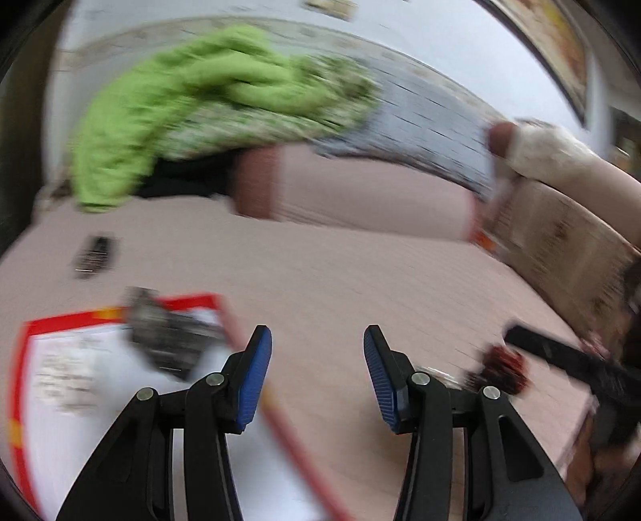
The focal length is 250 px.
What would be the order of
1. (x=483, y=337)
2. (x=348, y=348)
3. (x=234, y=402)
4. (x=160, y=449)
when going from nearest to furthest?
(x=160, y=449), (x=234, y=402), (x=348, y=348), (x=483, y=337)

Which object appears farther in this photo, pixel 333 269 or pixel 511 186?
pixel 511 186

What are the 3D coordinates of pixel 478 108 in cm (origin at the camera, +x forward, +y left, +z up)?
(76.7, -72.9, 72.6)

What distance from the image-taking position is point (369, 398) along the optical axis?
225mm

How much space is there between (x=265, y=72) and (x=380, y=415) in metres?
0.709

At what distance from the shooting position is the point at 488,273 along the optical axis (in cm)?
56.0

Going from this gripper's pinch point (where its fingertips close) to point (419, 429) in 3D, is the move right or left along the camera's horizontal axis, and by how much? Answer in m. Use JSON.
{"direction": "right", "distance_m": 0.028}

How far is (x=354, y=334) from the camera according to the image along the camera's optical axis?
301mm

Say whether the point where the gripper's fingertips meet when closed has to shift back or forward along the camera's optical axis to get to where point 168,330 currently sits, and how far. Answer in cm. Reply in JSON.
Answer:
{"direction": "forward", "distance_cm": 4.3}

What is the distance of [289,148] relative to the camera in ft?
1.765

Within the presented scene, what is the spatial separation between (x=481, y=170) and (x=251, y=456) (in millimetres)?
968

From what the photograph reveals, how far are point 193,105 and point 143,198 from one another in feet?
0.864

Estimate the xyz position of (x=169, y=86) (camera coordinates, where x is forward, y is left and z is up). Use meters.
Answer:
(0.384, 0.354, 0.431)

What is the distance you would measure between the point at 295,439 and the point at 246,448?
0.045 metres

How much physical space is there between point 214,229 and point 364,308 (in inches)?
12.15

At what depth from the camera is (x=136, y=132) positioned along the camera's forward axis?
1.212 feet

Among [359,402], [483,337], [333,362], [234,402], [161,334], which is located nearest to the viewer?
[234,402]

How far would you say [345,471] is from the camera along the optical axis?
153 mm

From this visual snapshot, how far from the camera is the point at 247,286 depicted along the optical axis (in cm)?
32.9

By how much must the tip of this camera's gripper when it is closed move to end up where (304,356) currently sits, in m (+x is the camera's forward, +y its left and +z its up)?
(0.125, 0.015, -0.061)

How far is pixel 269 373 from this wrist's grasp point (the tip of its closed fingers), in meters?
0.129

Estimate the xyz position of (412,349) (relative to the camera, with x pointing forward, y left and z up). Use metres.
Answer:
(0.297, -0.124, -0.107)

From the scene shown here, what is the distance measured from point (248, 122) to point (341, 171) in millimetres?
256

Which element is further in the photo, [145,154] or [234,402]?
[145,154]

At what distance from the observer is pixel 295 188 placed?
0.558 metres

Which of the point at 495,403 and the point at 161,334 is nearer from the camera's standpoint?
the point at 495,403

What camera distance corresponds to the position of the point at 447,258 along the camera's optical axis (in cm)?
58.0
